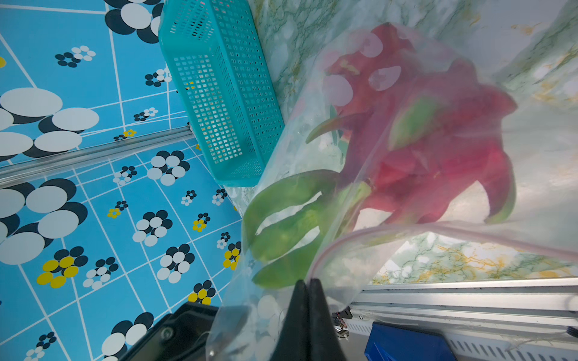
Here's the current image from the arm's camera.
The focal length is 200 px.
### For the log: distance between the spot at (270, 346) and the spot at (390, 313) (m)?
My estimate is 0.391 m.

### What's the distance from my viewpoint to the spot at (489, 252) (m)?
I'd say 0.256 m.

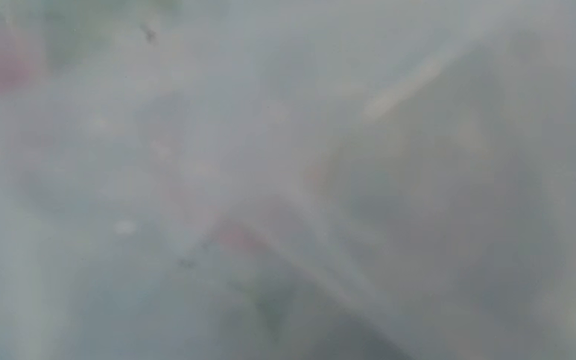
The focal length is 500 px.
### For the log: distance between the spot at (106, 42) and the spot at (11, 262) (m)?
My estimate is 0.034 m.

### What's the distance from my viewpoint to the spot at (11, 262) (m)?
I'd say 0.073 m.

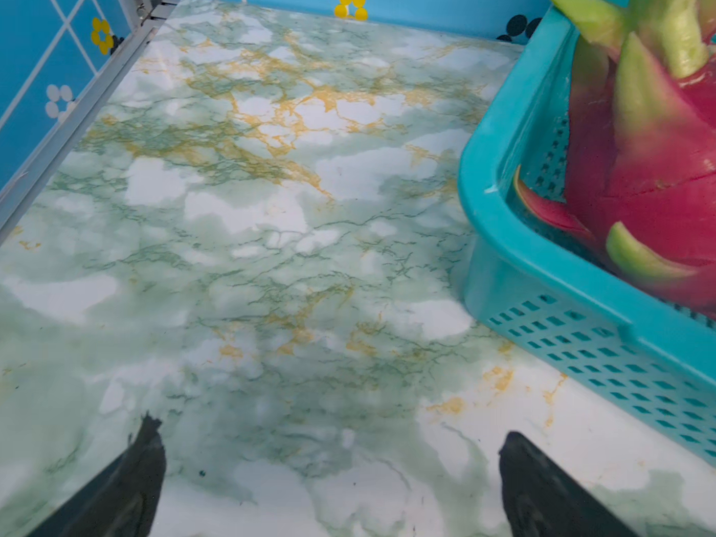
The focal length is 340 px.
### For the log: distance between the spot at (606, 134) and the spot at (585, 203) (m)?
My estimate is 0.036 m.

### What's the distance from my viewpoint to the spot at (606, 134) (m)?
I'd say 0.197 m.

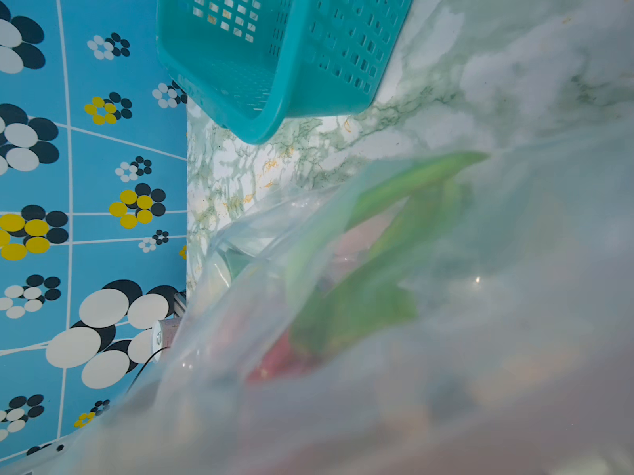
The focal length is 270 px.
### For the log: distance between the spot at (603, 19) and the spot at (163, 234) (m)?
My estimate is 0.674 m.

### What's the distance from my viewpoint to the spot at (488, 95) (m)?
I'd say 0.156 m.

